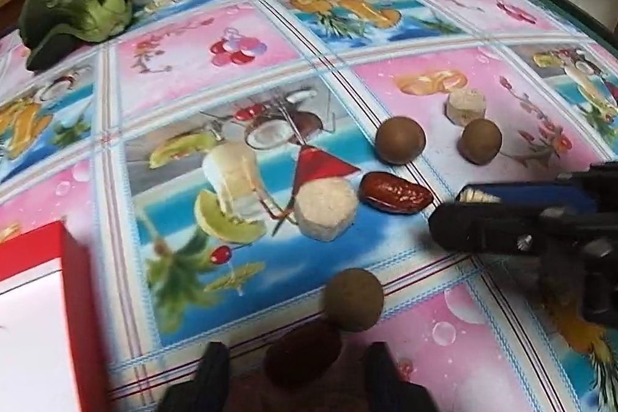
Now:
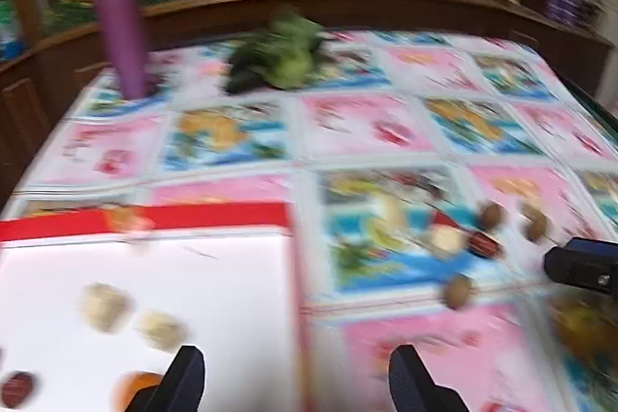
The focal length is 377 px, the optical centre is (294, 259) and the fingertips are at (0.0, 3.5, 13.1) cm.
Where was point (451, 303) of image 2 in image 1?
[348, 320]
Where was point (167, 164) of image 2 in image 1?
out of view
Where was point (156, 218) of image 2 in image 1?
out of view
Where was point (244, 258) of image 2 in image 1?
[30, 318]
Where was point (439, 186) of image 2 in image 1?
[309, 109]
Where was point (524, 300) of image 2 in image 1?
[479, 276]
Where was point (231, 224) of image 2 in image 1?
[8, 275]
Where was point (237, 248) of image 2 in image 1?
[23, 303]
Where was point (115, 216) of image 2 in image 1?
out of view
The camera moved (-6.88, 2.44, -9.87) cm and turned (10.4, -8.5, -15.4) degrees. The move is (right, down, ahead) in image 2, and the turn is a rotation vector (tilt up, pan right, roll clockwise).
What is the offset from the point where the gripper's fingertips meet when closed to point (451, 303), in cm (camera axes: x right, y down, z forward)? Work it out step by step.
Same point in image 1: (348, 320)
Lens distortion: small
Without the rotation = (348, 320) rotated by (-10.4, 8.5, 15.4) degrees = (381, 417)
Parallax in y = 417 - 303 = 114 px
Pixels from centre = 417 - 259 = 158 px
Depth = (focal length * move down - pixels from centre * move ahead) / parallax = (377 * 2.44 - 158 * (-9.87)) / 114 = (919.88 - (-1559.46)) / 114 = 2479.34 / 114 = 21.7 cm
Right of the camera: about 9.7 cm
Down from the camera: about 2.7 cm
From the fingertips = (right, down, depth) - fingertips = (9.7, 2.7, 21.7) - (0.0, 3.5, 13.1) = (9.7, -0.8, 8.6) cm
Between the fingers? no
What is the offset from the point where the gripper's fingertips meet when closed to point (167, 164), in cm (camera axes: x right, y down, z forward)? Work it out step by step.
Same point in image 1: out of view, so can't triangulate
Depth by eye: about 33.0 cm
Right of the camera: about -11.9 cm
Down from the camera: about -8.8 cm
From the fingertips = (right, down, depth) - fingertips = (-11.9, -8.8, 33.0) - (0.0, 3.5, 13.1) = (-11.9, -12.3, 19.9) cm
Between the fingers? no
